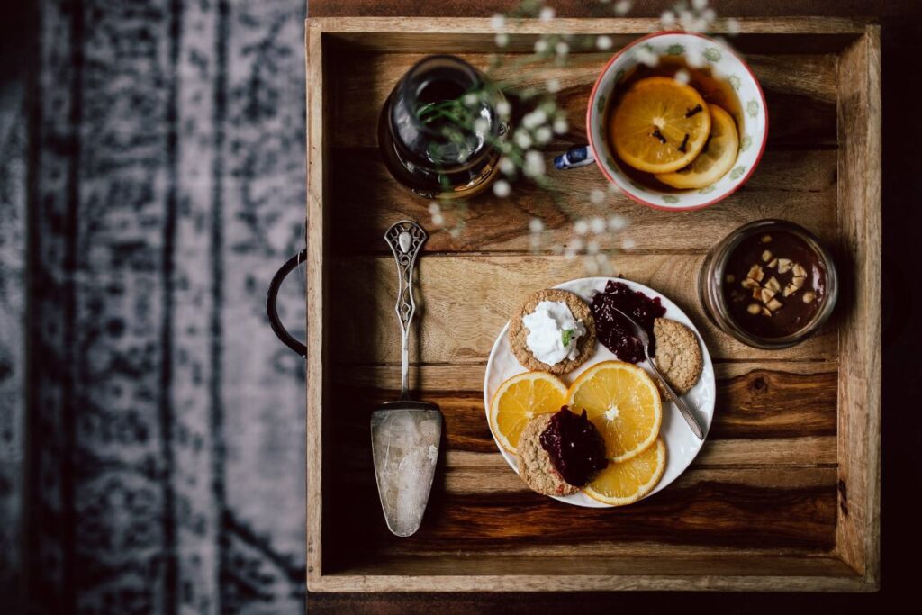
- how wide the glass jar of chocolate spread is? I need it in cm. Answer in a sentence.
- That'd be about 8.6 centimetres.
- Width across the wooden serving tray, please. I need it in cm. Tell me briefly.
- Best guess: 40.0 centimetres.
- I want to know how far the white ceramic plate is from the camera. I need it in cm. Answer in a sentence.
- It's about 58.5 centimetres away.
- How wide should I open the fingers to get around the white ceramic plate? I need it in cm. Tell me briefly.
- 15.8 centimetres wide.
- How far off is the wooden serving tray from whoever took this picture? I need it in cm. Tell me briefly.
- 59.4 centimetres or so.
